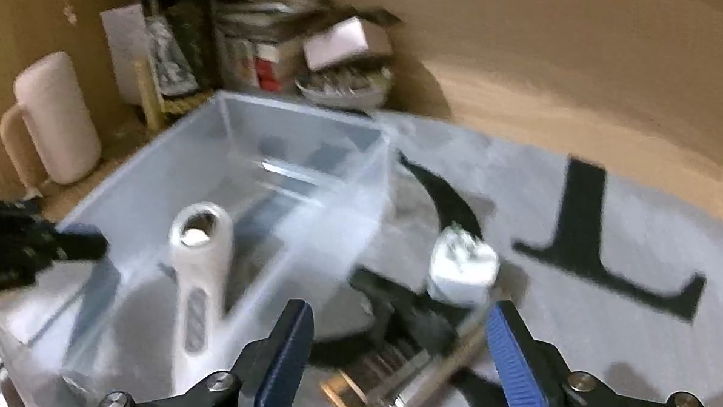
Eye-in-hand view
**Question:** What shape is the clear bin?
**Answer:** Rectangular, with an open top

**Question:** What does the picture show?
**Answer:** A gripper with blue-padded fingers is over a grey surface with large black lettering, near a clear plastic bin holding a white handheld device, with a pink mug and other clutter behind.

**Question:** distance from camera to the object at (460, 268)? (in centimeters)
**Answer:** About 22.1 cm.

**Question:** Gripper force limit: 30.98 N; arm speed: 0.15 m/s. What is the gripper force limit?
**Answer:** 30.98 N

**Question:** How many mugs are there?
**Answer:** There is one mug.

**Question:** Could you tell me the width of the object at (460, 268)? (in centimeters)
**Answer:** Probably around 4.2 cm.

